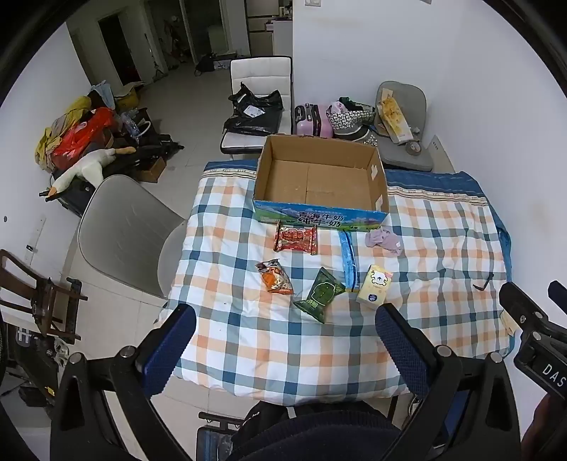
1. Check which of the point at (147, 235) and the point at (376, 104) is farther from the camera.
Measured from the camera, the farther of the point at (147, 235) and the point at (376, 104) is the point at (376, 104).
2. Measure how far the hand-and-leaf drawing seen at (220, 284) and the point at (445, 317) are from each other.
There isn't a hand-and-leaf drawing in this view.
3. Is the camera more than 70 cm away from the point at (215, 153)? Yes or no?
yes
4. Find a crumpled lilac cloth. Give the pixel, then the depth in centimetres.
(385, 239), 56.9 cm
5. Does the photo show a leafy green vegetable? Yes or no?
no
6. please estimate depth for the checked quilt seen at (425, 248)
The checked quilt seen at (425, 248) appears at a camera distance of 55.4 cm.
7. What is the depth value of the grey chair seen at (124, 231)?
The grey chair seen at (124, 231) lies at roughly 68.0 cm from the camera.
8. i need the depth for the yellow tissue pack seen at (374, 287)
By my estimate, the yellow tissue pack seen at (374, 287) is 49.8 cm from the camera.
